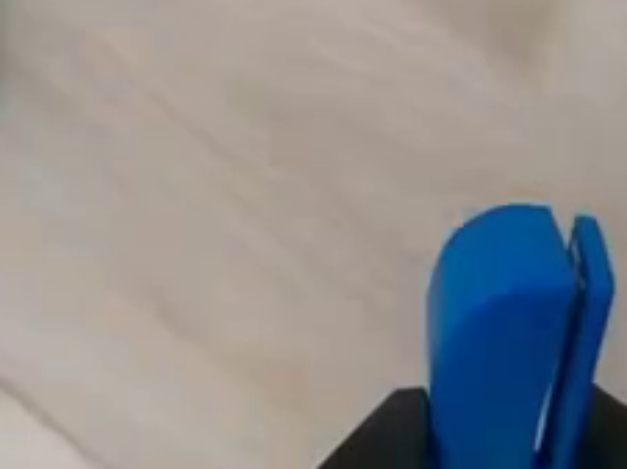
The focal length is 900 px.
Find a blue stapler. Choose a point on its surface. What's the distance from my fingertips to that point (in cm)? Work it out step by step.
Where the fingertips would meet: at (488, 420), depth ≈ 10.9 cm
Blue stapler: at (511, 387), depth ≈ 9.1 cm
Forward = object depth − fingertip depth = 9.1 − 10.9 = -1.8 cm
Right of the fingertips ≈ 0.1 cm
Down from the fingertips ≈ -0.6 cm
Straight-line distance = √(forward² + right² + down²) = √((-1.8)² + 0.1² + (-0.6)²) = 1.9 cm
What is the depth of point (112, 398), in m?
0.226
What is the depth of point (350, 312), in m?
0.190
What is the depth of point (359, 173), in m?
0.182
